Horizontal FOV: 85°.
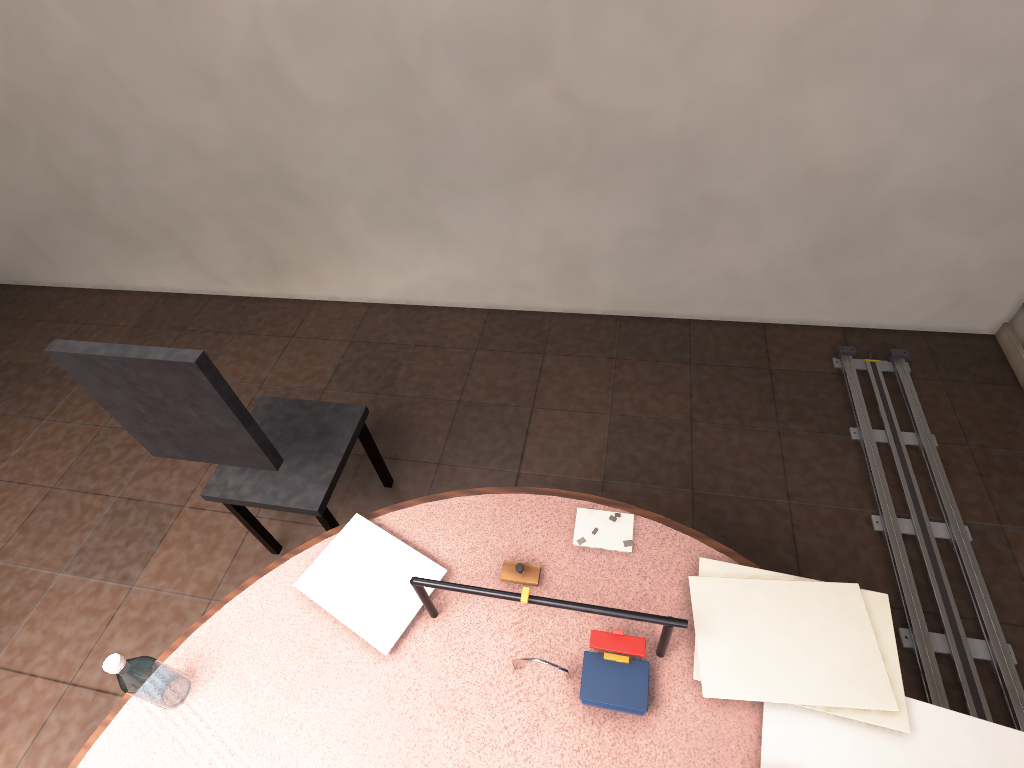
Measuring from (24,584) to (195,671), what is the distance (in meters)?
1.67

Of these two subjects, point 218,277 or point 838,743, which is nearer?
point 838,743

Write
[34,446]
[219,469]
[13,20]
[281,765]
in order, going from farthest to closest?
1. [34,446]
2. [13,20]
3. [219,469]
4. [281,765]

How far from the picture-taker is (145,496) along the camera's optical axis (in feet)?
8.22

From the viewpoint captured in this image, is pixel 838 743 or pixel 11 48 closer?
pixel 838 743

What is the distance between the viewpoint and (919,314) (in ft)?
8.58

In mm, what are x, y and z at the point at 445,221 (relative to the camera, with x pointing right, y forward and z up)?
(-328, 2737, 802)

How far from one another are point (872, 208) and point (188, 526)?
3166mm

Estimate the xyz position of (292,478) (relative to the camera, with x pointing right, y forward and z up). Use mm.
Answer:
(-741, 1873, -319)

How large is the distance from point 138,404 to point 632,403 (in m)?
1.90

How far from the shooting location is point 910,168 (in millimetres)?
2141

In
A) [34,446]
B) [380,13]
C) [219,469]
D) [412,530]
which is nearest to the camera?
[412,530]

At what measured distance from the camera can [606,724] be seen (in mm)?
1086

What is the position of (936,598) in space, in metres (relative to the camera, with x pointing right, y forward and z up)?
(1.421, 1.857, -0.718)

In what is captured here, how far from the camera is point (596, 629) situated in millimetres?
1205

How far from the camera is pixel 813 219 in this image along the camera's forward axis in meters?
2.37

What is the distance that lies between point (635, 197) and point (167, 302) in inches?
114.76

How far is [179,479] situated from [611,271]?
226.9 centimetres

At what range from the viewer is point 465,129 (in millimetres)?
2366

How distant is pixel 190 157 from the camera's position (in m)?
2.75

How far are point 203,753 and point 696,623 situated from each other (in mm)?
1042

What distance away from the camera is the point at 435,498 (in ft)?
4.84

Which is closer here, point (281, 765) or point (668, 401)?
point (281, 765)
